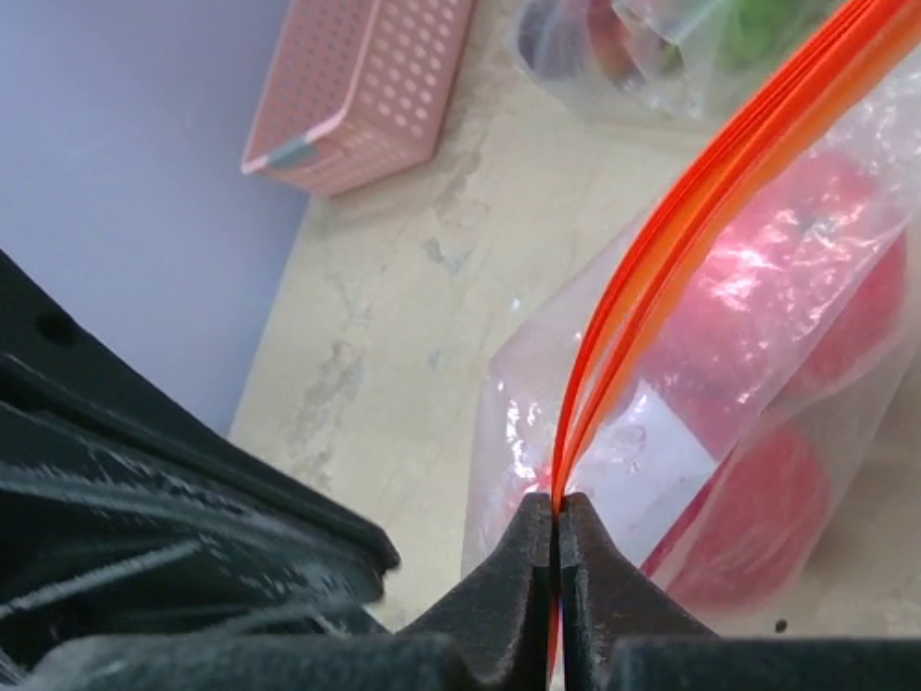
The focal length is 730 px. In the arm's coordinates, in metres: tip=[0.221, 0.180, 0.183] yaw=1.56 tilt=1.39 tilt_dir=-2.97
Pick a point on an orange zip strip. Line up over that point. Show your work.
Orange zip strip: pixel (897, 8)
Going straight down, the gripper lands at: (893, 607)
Gap right in the picture ≈ 0.086 m
Gap up in the picture ≈ 0.049 m
Picture right, in the arm's axes = (cos(yaw), sin(yaw)) = (cos(1.56), sin(1.56)) = (0.011, 1.000)
Picture up, in the arm's axes = (-sin(yaw), cos(yaw)) = (-1.000, 0.011)
Move = gap right * picture right + gap up * picture up = 0.086 * (0.011, 1.000) + 0.049 * (-1.000, 0.011) = (-0.048, 0.087) m
New position = tip + move = (0.221, 0.180) + (-0.048, 0.087) = (0.173, 0.267) m
Length of the move = sqrt((-0.048)^2 + 0.087^2) = 0.099 m
Lined up before the move (within 0.02 m)? 0.099 >= 0.02, so no
